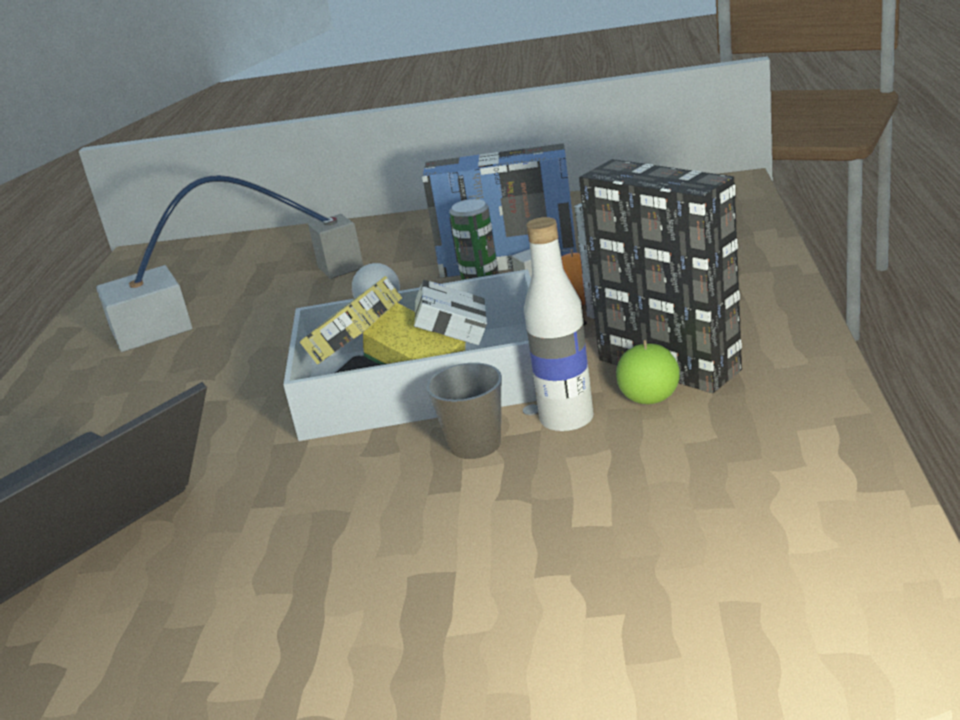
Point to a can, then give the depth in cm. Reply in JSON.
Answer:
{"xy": [474, 239], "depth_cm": 146.8}

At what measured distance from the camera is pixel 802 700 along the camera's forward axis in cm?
82.7

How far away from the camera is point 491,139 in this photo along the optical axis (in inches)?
71.27

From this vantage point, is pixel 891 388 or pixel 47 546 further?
pixel 891 388

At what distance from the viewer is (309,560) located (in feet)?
3.500

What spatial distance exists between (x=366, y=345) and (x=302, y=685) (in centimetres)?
49.3

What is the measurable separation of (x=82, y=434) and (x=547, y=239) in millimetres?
626

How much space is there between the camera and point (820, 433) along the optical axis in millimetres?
1126

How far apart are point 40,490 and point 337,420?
367mm

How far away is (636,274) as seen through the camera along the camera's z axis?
4.007 ft

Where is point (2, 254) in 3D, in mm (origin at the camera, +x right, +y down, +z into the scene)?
(-1697, -375, 3925)

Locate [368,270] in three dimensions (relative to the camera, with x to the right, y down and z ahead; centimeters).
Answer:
(-15.2, -12.2, 150.8)

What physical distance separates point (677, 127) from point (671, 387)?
2.367 ft

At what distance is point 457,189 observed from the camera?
60.81 inches

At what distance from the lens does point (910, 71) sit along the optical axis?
13.871 ft

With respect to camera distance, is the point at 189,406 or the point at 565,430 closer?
the point at 189,406

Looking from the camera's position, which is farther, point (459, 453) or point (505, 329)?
point (505, 329)

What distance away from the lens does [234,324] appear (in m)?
1.575
